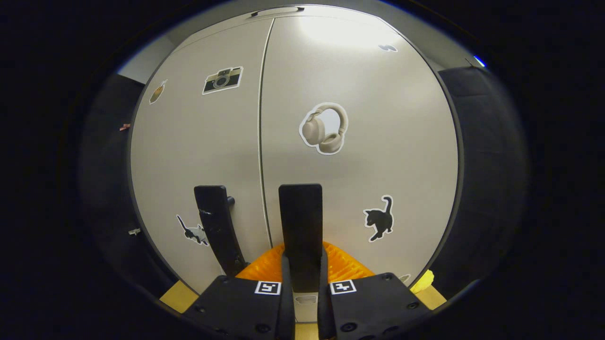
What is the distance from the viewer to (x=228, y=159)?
13.9 cm

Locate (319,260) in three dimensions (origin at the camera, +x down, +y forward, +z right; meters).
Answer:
(0.076, 0.099, 0.013)

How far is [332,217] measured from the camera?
144 millimetres

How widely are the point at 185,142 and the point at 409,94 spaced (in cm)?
28.3

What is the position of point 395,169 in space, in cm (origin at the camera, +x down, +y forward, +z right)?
(-0.5, 14.0, 9.9)

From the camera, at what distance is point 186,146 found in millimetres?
136

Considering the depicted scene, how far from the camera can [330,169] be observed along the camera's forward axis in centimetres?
13.8

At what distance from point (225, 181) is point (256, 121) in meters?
0.075

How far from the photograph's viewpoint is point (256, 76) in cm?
12.5

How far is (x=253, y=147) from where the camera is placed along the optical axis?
0.451 feet

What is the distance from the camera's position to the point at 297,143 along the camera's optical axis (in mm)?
136

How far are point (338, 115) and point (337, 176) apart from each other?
6.6 cm

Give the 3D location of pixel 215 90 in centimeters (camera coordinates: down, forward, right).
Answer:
(-10.5, 12.4, -9.8)

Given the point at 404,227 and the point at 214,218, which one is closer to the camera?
the point at 214,218

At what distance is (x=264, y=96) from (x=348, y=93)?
0.283 feet

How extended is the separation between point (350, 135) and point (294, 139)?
54mm

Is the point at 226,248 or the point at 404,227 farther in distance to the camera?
the point at 404,227

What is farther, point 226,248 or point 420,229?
point 420,229

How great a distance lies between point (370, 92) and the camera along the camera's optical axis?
13.3 centimetres

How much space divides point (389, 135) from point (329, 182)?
87 mm

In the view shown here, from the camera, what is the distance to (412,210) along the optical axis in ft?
0.480
